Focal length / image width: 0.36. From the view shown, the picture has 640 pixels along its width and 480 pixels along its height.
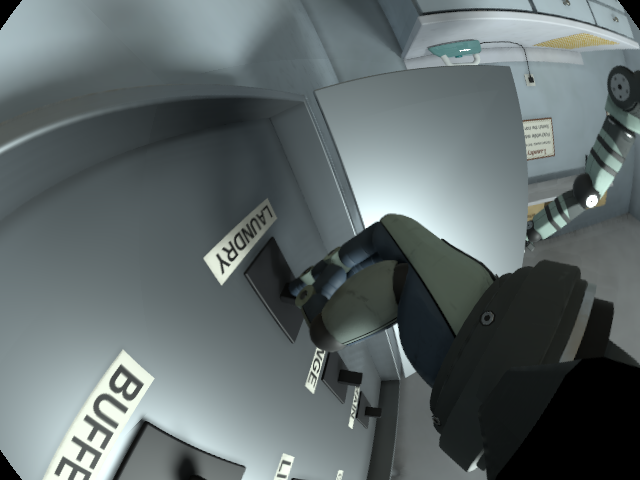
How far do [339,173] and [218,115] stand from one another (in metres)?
0.532

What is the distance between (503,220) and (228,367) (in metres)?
0.428

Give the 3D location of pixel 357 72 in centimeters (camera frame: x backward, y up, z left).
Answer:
(-111.5, 100.2, -22.4)

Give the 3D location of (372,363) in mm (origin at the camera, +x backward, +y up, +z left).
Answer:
(-361, -219, -93)

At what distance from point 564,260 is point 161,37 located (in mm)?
2201

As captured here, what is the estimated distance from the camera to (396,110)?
7.95 inches

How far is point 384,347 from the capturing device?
33.5 cm

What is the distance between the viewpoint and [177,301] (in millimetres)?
86

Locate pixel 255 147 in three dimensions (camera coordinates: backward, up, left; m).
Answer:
(-0.168, 0.073, 0.051)

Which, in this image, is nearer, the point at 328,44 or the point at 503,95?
the point at 503,95

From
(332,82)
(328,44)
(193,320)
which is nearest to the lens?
(193,320)

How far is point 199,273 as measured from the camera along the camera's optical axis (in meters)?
0.102

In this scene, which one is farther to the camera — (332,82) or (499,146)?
(332,82)

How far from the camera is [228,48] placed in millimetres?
222

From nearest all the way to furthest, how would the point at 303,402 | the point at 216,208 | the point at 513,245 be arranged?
the point at 216,208 → the point at 303,402 → the point at 513,245

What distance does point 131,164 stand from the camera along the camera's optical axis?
2.87 inches

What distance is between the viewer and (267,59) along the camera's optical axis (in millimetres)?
329

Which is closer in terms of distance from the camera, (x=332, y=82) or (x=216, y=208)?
(x=216, y=208)

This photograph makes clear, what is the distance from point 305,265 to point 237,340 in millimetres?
106

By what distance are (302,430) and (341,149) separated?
247 mm

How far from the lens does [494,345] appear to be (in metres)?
0.033

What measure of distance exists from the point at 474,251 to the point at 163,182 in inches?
15.23

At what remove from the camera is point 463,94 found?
0.694 ft
